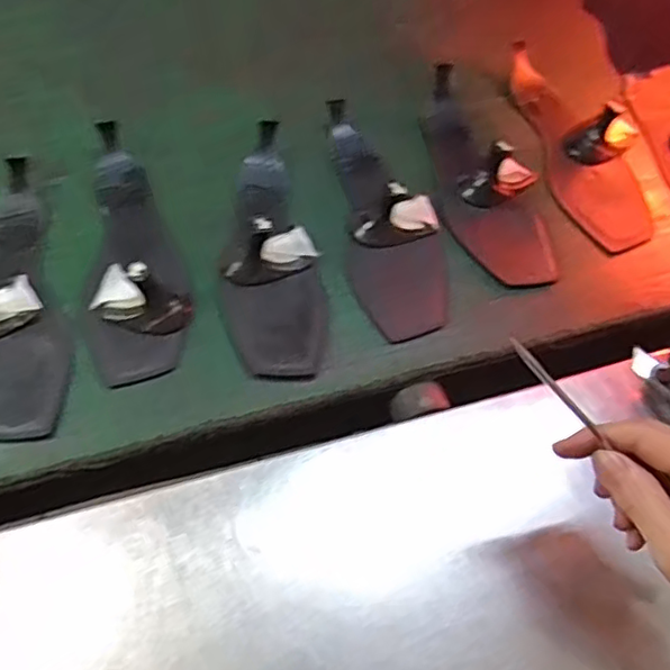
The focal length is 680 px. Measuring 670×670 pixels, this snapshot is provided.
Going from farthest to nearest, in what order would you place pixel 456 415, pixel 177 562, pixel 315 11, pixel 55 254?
pixel 315 11 → pixel 55 254 → pixel 456 415 → pixel 177 562

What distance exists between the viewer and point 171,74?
66.7 cm

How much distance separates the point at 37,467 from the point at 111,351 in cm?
9.7

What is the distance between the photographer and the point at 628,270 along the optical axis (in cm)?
57.5

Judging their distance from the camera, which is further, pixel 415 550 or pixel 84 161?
pixel 84 161

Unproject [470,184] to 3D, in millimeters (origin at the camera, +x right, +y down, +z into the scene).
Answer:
(120, -133, 599)

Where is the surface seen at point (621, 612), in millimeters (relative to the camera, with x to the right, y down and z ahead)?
(184, 178, 436)

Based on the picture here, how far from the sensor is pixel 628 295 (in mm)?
578

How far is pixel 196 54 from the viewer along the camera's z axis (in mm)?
681

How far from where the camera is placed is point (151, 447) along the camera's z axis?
46.9 centimetres

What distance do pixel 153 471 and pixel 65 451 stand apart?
0.061 metres

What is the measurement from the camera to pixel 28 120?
62.5cm

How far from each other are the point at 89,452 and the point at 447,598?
256mm

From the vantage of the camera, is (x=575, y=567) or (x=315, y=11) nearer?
(x=575, y=567)

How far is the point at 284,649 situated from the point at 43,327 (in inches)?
11.39

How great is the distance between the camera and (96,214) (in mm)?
564

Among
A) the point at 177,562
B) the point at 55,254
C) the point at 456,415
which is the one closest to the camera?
the point at 177,562

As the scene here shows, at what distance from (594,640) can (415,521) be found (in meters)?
0.132

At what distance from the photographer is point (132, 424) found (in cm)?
47.6

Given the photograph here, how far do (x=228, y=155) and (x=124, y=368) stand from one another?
0.224 metres

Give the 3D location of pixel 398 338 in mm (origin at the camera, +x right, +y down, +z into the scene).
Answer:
(50, 3, 530)

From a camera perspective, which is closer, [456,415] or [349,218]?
[456,415]

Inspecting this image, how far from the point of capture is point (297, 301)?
536mm
